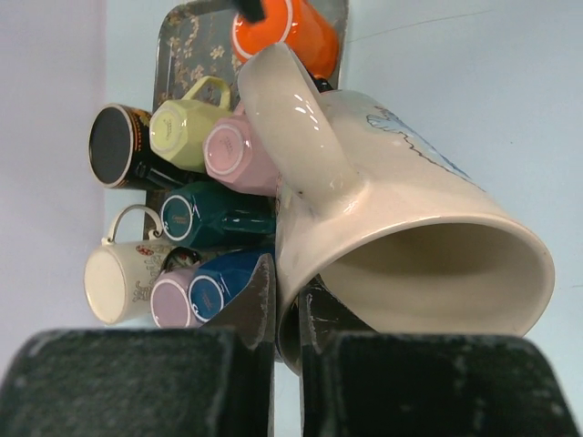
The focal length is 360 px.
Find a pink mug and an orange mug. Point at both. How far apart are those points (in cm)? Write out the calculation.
Pink mug: pixel (238, 161), depth ≈ 32.4 cm
Orange mug: pixel (292, 22), depth ≈ 32.2 cm
Gap across the image ≈ 13.6 cm
Depth gap = 32.4 - 32.2 = 0.2 cm
Total distance = sqrt(gap across the image^2 + depth gap^2) = sqrt(13.6^2 + 0.2^2) = 13.6 cm
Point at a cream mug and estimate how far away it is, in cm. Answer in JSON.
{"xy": [415, 249], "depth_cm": 16.9}
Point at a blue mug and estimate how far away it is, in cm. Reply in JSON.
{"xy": [221, 278], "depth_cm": 34.3}
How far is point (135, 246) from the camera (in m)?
0.46
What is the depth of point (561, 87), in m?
0.29
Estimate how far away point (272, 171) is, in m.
0.35
